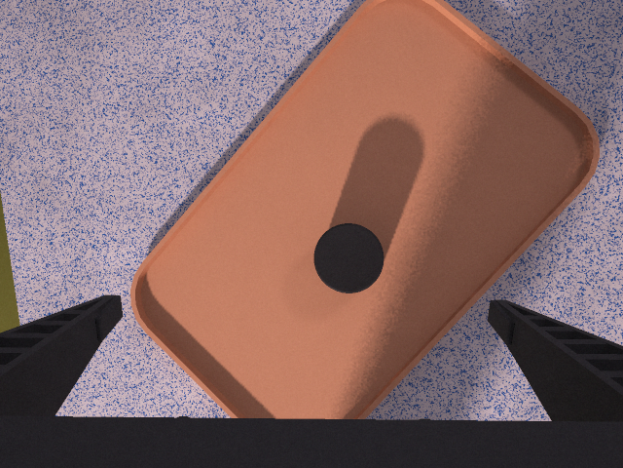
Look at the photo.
Robot, how far up or down in your own frame do you need to shift to line up with the tray seen at (384, 162)? [mm] -> up: 12
Work out how far the gripper fingertips are from the cylinder seen at (348, 257). [mm] -> 164
Hey, is point (17, 151) within 500 mm of your fingertips right now? (yes/no) -> Yes.
